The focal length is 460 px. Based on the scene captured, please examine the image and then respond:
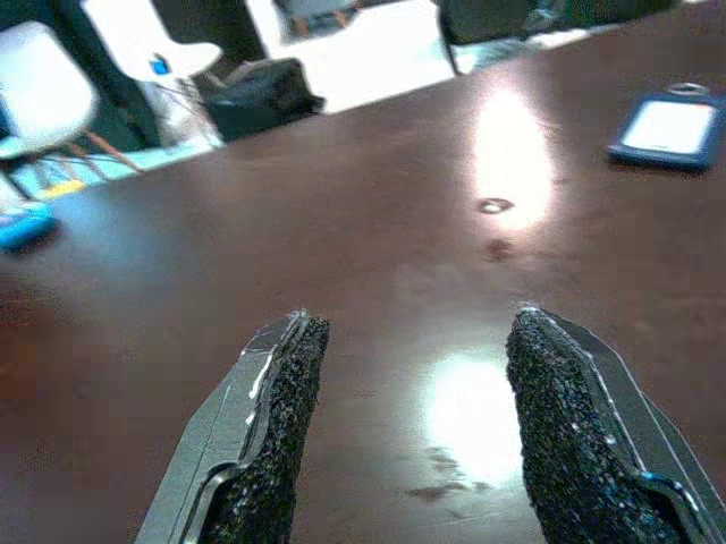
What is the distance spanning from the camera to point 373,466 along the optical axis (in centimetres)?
23.3

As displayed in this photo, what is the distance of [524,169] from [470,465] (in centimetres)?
26.6

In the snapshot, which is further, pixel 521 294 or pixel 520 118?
pixel 520 118

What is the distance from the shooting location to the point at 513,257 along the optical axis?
32.1cm

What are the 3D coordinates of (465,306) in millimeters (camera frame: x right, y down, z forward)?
(64, 23, 298)

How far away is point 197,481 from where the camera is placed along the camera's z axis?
0.202ft

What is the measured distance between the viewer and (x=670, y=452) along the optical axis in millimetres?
63

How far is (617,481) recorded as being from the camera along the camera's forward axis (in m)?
0.06

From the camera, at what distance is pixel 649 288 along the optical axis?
27.0 centimetres

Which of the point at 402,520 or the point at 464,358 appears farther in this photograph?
the point at 464,358

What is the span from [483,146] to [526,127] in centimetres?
4.7

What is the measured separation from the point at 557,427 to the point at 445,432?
0.17 m

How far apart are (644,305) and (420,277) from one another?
5.50 inches

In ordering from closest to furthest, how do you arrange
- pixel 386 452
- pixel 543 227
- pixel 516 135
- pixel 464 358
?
pixel 386 452
pixel 464 358
pixel 543 227
pixel 516 135

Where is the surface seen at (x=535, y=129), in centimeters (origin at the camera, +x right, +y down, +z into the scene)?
(16.1, -13.4, 43.8)

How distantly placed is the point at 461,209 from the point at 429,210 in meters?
0.03

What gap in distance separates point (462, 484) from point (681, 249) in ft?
0.66

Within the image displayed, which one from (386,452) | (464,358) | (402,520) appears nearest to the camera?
(402,520)

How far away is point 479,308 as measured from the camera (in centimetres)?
29.4

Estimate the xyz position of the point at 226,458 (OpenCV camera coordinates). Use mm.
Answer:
(-20, 26, 64)

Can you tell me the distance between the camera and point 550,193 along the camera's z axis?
363 mm

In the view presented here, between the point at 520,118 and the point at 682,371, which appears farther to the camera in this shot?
the point at 520,118

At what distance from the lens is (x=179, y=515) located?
0.191 feet
